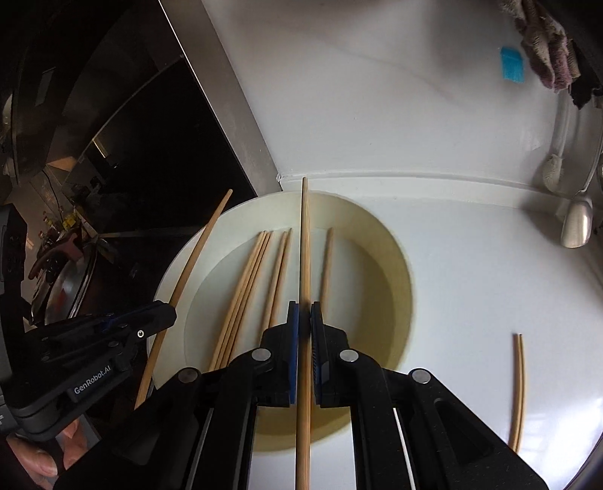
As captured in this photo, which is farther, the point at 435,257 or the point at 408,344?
the point at 435,257

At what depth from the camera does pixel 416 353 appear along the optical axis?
0.203 metres

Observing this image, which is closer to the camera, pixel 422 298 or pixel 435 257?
pixel 422 298

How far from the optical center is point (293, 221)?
312 mm

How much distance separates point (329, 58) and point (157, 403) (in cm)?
33.1

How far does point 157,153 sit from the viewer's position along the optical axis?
283 millimetres

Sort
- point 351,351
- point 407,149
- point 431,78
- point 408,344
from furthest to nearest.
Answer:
point 407,149
point 431,78
point 408,344
point 351,351

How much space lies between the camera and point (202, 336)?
0.255 m

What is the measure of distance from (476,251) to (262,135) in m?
0.353

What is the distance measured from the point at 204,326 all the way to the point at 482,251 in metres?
0.374

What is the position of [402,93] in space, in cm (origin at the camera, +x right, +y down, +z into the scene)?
(12.4, -20.2, 21.4)

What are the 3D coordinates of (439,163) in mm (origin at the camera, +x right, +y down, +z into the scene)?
(200, -137, 276)

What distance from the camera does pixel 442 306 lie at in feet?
0.728

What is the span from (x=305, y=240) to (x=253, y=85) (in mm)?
256

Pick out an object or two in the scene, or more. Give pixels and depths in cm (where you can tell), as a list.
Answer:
- bowl (403, 264): 18.4 cm
- spatula (575, 222)

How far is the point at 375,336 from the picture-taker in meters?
0.205

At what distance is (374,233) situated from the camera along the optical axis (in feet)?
0.754

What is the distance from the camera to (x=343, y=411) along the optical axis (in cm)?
16.8
